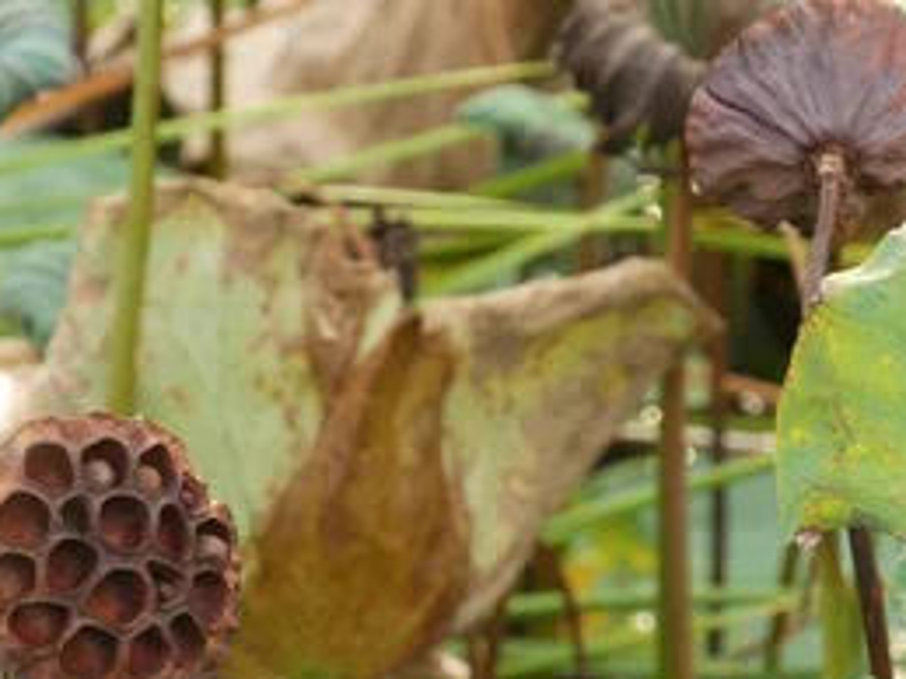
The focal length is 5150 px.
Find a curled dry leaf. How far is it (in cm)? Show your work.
Location: (365, 414)
Edge pixels: (57, 330), (582, 477)
Size in pixels = sqrt((582 - 57)^2 + (477 - 330)^2) = 545 px
Actual size ≈ 22.0 cm
Distance from the camera = focal length * actual size / size in pixels = 5150 * 22.0 / 545 = 207.9 cm
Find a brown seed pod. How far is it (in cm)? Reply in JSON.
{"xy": [96, 561], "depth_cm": 151.7}
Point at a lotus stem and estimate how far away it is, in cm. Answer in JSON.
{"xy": [680, 624], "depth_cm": 216.8}
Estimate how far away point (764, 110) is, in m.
1.67
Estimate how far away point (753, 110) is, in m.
1.67
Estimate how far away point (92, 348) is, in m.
2.04
